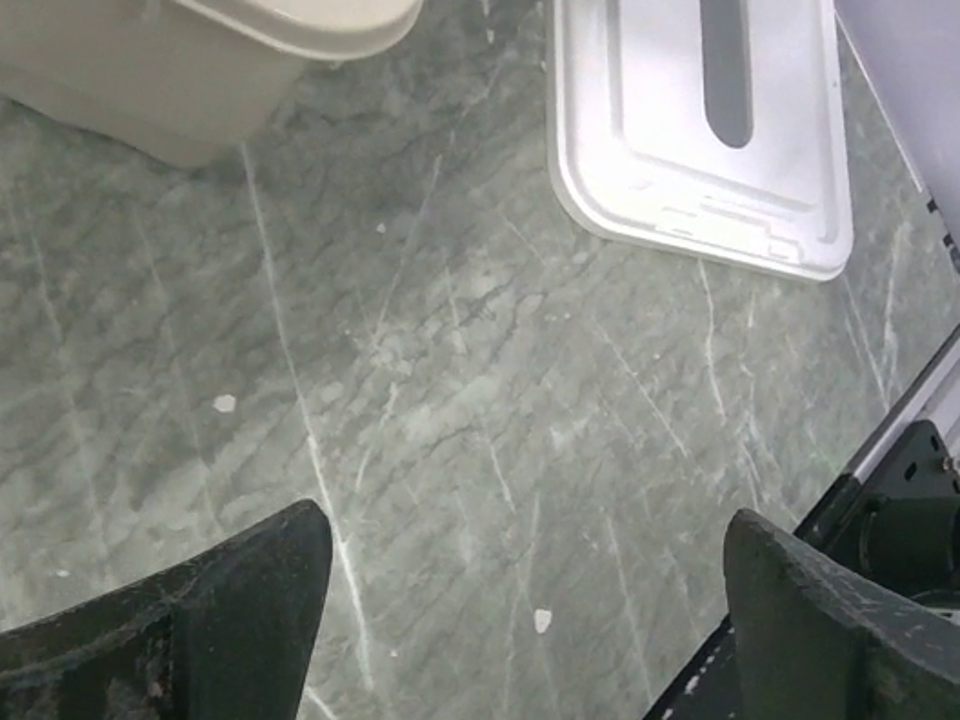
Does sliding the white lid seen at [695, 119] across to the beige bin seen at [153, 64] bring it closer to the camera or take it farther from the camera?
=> Closer.
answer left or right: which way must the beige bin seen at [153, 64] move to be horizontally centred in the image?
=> Right.
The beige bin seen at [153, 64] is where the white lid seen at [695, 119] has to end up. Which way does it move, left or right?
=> Left.
